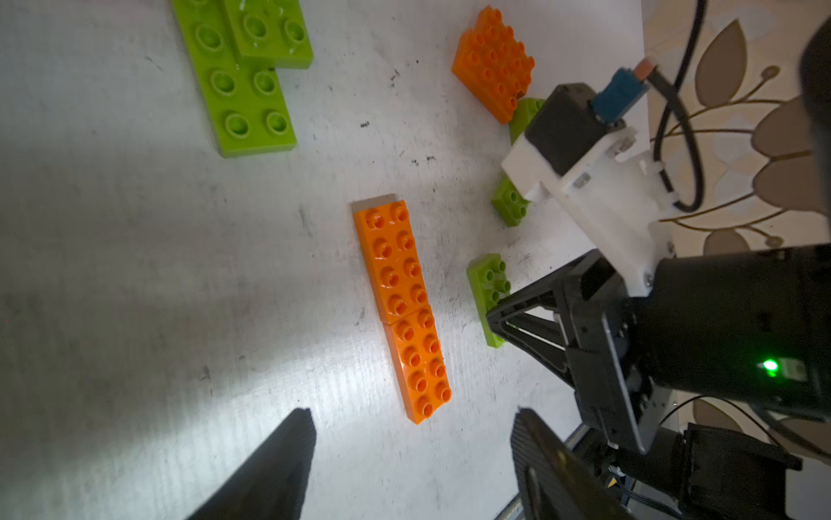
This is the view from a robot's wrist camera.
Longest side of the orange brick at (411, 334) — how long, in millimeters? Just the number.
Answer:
60
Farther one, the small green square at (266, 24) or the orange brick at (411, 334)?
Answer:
orange brick
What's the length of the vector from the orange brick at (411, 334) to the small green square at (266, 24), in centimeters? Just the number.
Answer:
15.5
